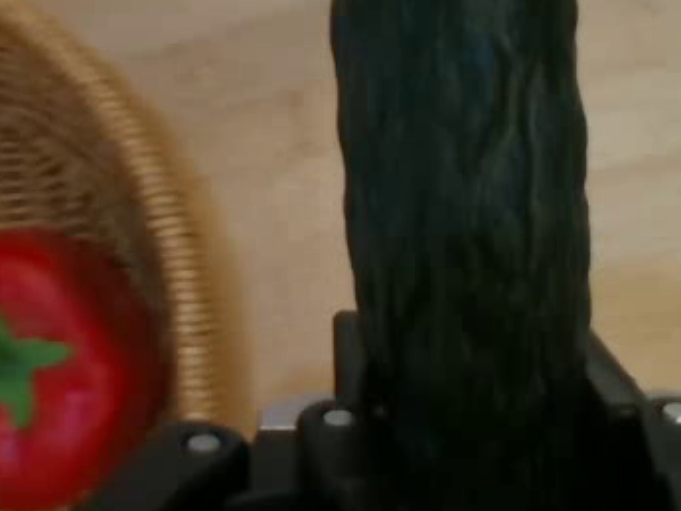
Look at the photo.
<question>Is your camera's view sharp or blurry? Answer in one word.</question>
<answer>Blurry</answer>
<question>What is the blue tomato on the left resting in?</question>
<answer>The tomato is red; it's in a woven basket.</answer>
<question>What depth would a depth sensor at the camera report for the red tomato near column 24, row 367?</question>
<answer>Around 13.2 inches.</answer>
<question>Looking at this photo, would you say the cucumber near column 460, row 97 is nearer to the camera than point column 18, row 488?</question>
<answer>yes</answer>
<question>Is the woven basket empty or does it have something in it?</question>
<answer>It has something in it.</answer>
